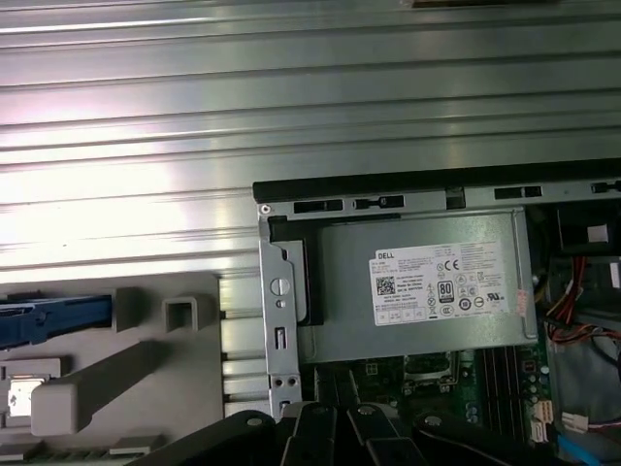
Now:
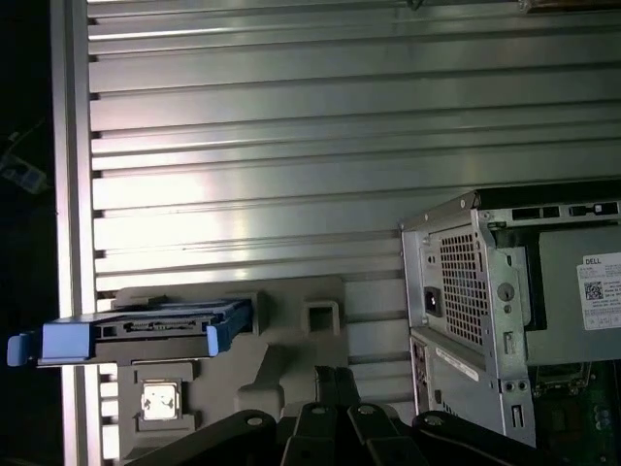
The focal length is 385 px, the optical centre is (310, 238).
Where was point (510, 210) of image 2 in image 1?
[292, 203]
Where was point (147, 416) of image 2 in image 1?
[12, 413]
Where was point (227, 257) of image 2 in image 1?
[106, 253]
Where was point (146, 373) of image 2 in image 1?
[14, 369]
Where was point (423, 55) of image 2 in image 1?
[306, 50]
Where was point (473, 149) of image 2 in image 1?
[355, 145]
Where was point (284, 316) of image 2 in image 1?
[156, 312]
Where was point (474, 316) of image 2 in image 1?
hidden
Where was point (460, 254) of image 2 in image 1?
hidden
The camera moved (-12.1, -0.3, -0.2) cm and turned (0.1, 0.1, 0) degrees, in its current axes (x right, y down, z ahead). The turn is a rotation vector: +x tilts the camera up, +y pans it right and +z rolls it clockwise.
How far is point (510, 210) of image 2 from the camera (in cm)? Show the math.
Same point in image 1: (292, 203)
Lens distortion: small
Corrected for the turn = (292, 203) rotated by (-0.1, -0.1, 0) degrees = (291, 204)
Parallax in x = 291 - 510 = -219 px
Pixels from centre = 291 - 310 = -19 px
Depth = (focal length * move right - pixels from centre * move ahead) / parallax = (385 * (-12.1) - (-19) * (-0.2)) / (-219) = (-4658.5 - 3.8) / (-219) = -4662.3 / (-219) = 21.3 cm
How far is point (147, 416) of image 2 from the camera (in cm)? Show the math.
Same point in image 1: (12, 413)
Lens distortion: small
Corrected for the turn = (12, 413) rotated by (-0.1, -0.1, 0) degrees = (11, 414)
Parallax in x = 11 - 147 = -136 px
Pixels from centre = 11 - 310 = -299 px
Depth = (focal length * move right - pixels from centre * move ahead) / parallax = (385 * (-12.1) - (-299) * (-0.2)) / (-136) = (-4658.5 - 59.8) / (-136) = -4718.3 / (-136) = 34.7 cm
